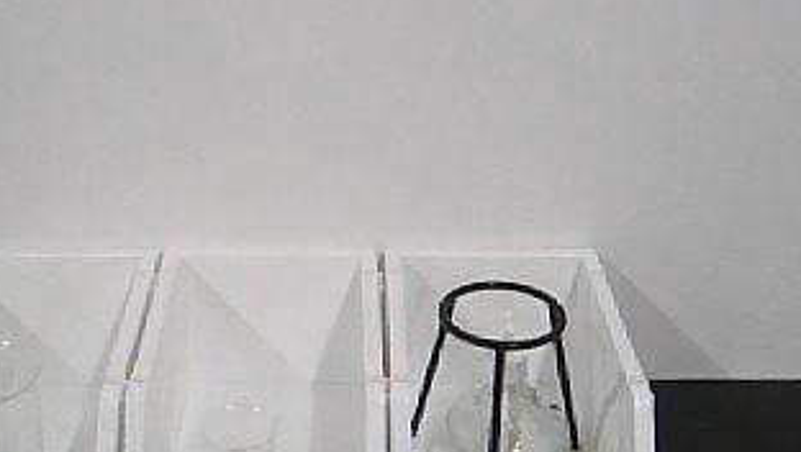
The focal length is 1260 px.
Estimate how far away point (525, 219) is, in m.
0.906
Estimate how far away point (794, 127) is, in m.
0.884
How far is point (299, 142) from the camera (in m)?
0.883
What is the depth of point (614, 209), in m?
0.900
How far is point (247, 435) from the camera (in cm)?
88.3
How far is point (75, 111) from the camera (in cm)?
87.0
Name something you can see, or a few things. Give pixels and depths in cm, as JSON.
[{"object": "small clear glass dish", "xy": [234, 440], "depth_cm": 87.4}]
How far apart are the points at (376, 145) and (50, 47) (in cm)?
23.1
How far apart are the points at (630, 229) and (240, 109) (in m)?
0.292
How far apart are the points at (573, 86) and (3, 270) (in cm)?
42.4
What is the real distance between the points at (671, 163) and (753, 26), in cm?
10.7
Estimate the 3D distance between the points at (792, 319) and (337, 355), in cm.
34.1
